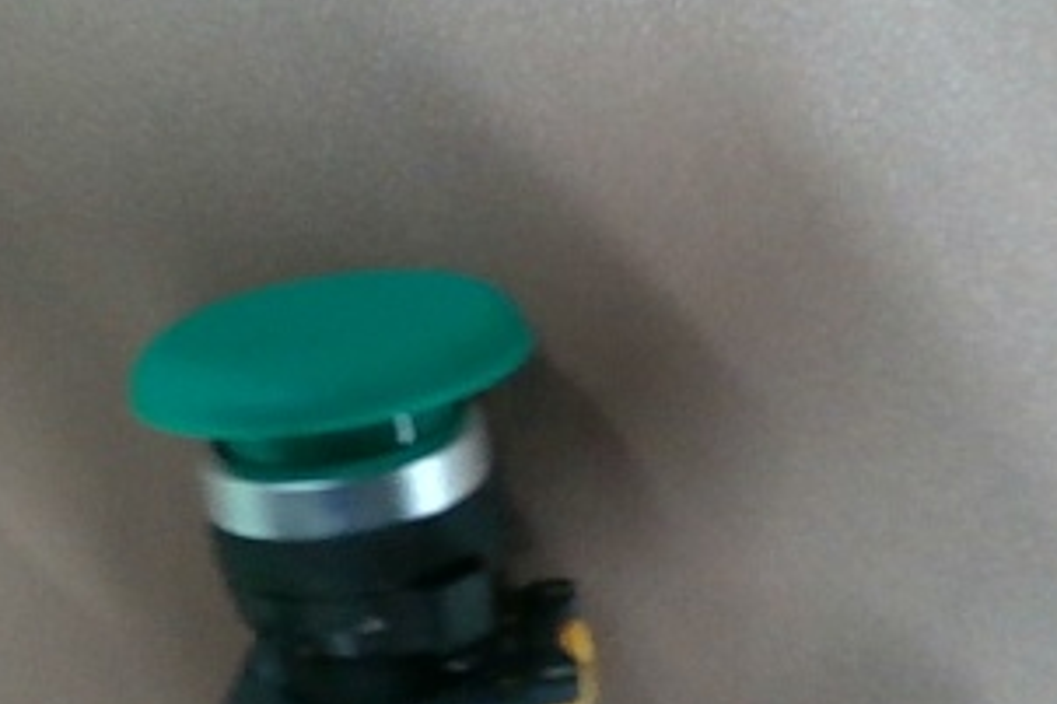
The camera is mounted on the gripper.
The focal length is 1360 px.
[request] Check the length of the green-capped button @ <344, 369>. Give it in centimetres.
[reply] 4.0
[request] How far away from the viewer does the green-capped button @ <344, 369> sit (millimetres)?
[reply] 130
